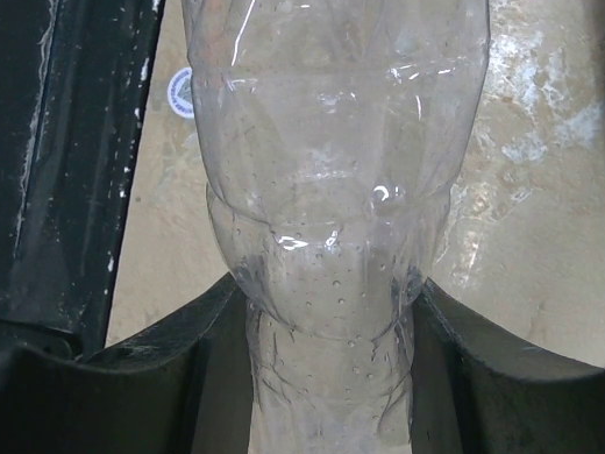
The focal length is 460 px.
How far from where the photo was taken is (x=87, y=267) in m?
0.278

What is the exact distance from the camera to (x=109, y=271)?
0.906ft

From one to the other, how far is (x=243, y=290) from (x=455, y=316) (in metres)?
0.052

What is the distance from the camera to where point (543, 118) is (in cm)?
22.4

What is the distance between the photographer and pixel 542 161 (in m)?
0.225

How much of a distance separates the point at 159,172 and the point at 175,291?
0.227 feet

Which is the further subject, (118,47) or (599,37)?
(118,47)

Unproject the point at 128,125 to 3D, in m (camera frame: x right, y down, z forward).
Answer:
(-0.101, -0.059, 0.271)

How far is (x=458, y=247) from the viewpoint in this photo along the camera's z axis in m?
0.235

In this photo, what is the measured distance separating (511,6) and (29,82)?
0.276m

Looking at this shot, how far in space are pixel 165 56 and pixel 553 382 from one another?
274 mm

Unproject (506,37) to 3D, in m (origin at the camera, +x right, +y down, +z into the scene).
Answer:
(0.106, -0.098, 0.226)

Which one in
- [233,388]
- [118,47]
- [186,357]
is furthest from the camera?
[118,47]

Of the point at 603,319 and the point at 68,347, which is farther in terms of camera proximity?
the point at 68,347

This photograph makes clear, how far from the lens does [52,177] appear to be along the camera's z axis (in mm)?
281

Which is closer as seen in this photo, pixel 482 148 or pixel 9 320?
pixel 482 148

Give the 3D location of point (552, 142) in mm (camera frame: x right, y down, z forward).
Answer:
(127, -43, 223)

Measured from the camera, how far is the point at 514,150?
0.228 meters

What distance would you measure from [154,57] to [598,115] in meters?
0.245

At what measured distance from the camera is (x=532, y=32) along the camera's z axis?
0.224 meters

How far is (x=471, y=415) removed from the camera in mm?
63

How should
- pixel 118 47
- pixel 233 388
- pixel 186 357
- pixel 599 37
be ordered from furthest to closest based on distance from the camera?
pixel 118 47, pixel 599 37, pixel 233 388, pixel 186 357
